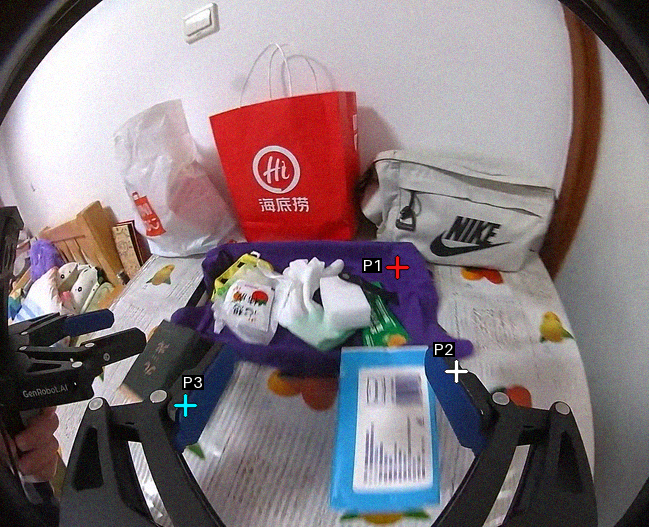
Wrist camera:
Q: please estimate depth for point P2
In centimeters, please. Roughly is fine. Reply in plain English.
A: That's 8 cm.
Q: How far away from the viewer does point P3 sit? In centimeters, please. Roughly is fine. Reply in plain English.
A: Depth: 7 cm.
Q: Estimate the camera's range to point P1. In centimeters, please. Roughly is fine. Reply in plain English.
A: Roughly 37 cm from the viewpoint.
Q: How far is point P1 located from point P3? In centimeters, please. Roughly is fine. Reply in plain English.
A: My estimate is 34 cm.
